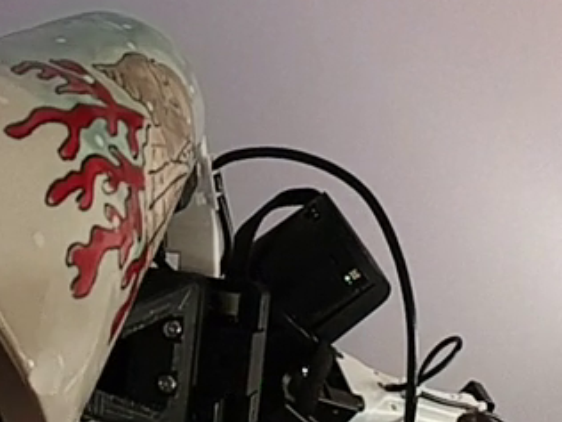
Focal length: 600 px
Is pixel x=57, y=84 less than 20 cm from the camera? Yes
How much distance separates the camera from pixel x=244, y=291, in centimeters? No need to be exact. About 24 cm
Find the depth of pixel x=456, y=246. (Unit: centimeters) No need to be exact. About 72 cm
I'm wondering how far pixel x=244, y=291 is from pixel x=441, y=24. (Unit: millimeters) About 564 mm
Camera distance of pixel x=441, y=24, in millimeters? About 695 mm
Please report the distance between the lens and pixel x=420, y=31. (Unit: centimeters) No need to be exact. About 70 cm
